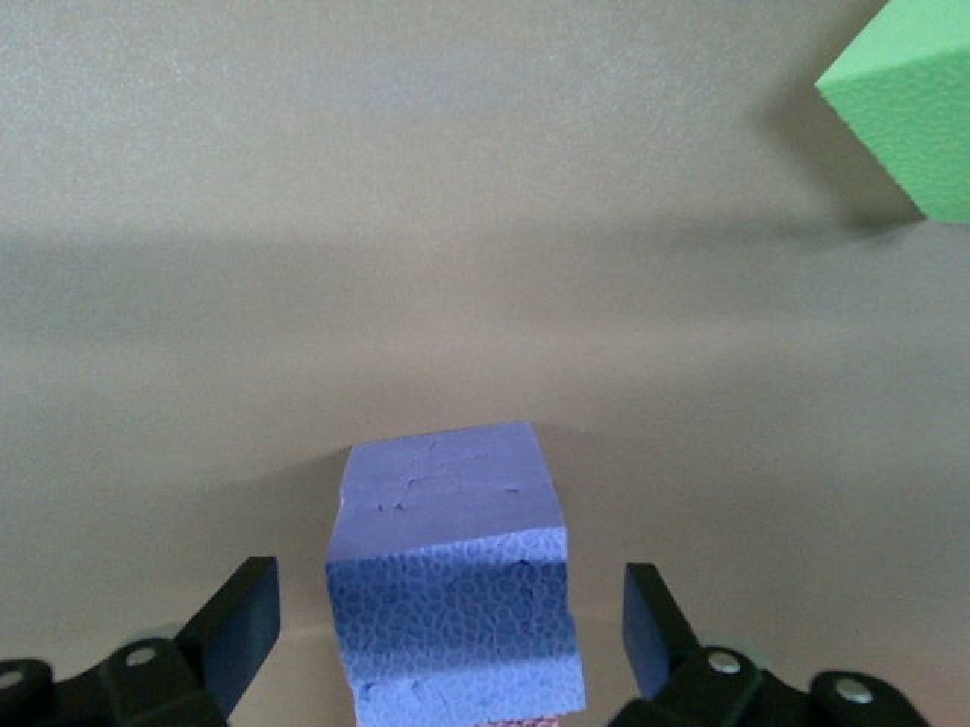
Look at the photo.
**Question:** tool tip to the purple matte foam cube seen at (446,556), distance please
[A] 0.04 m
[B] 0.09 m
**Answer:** [A]

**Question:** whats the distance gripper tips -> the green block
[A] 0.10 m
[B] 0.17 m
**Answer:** [B]

